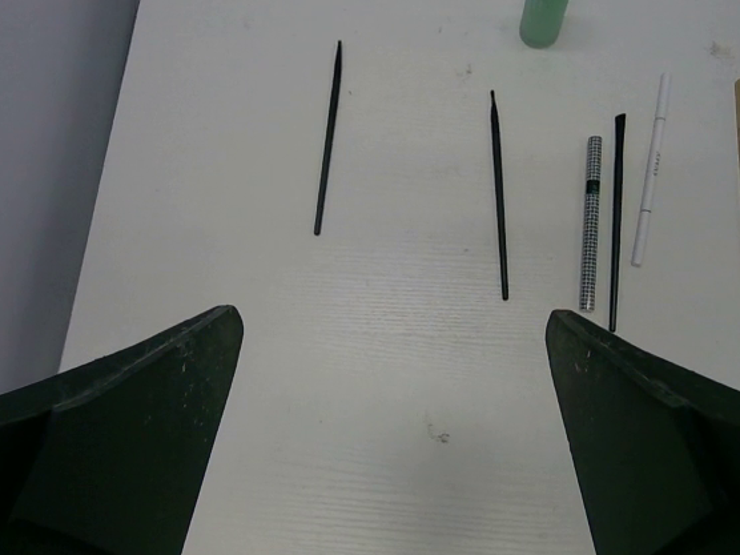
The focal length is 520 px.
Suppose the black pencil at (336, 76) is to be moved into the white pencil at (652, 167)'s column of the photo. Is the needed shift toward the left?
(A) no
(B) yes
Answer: A
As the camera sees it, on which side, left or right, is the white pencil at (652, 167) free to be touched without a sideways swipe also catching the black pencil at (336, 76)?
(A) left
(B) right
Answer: B
